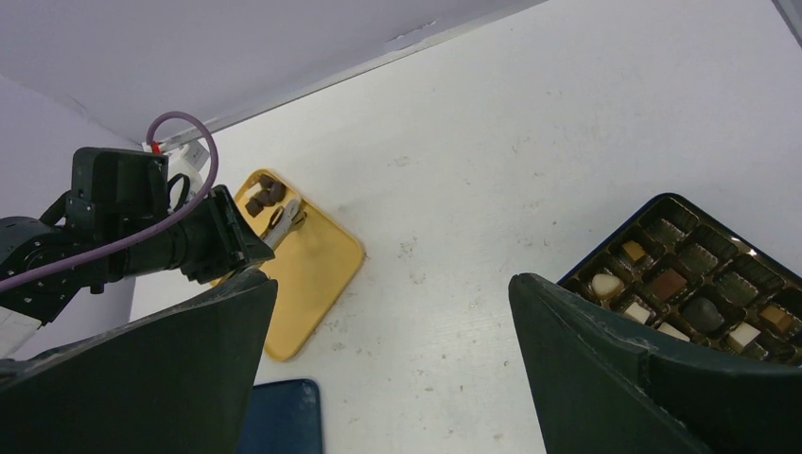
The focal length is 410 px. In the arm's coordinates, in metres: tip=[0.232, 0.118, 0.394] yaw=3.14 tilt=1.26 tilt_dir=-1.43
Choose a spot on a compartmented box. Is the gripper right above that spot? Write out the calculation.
Compartmented box: pixel (697, 286)
Where the gripper would land: (530, 347)
Offset right in the picture ≈ 0.172 m
Offset up in the picture ≈ 0.049 m
Picture right, in the arm's axes = (cos(yaw), sin(yaw)) = (cos(3.14), sin(3.14)) = (-1.000, 0.002)
Picture up, in the arm's axes = (-sin(yaw), cos(yaw)) = (-0.002, -1.000)
Move = offset right × picture right + offset up × picture up = 0.172 × (-1.000, 0.002) + 0.049 × (-0.002, -1.000) = (-0.172, -0.049) m
Target = tip + move = (0.232, 0.118) + (-0.172, -0.049) = (0.060, 0.069) m
Distance to move = √((-0.172)² + (-0.049)²) = 0.179 m
Lined up (within 0.02 m)? 0.179 ≥ 0.02, so no
